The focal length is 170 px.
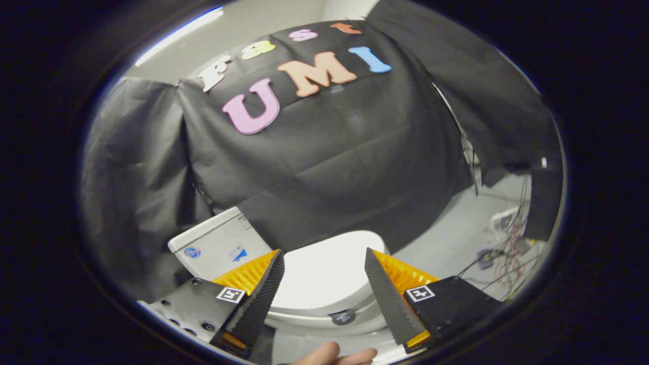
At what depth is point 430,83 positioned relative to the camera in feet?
2.323

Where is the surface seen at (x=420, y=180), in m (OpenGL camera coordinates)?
(0.484, 0.055, -0.787)

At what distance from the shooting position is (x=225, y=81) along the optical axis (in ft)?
2.092

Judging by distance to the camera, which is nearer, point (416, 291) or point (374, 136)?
point (416, 291)

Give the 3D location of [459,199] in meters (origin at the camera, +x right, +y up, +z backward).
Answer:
(0.953, -0.091, -0.939)

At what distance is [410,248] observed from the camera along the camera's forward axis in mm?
780

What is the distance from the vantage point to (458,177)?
0.902 m

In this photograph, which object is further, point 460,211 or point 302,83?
point 460,211

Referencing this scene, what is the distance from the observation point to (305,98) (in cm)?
68.2

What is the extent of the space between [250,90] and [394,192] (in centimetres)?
96.8

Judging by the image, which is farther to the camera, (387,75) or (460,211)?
(460,211)

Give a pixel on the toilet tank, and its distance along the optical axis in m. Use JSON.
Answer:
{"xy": [218, 243], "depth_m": 0.405}

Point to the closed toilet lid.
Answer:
(324, 274)

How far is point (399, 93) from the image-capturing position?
27.55 inches

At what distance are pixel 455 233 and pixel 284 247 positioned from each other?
3.028 ft

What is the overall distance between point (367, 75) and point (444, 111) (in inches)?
21.89

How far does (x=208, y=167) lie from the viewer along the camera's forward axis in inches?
28.47

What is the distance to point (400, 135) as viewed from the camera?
0.732 m

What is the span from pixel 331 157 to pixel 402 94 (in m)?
0.588
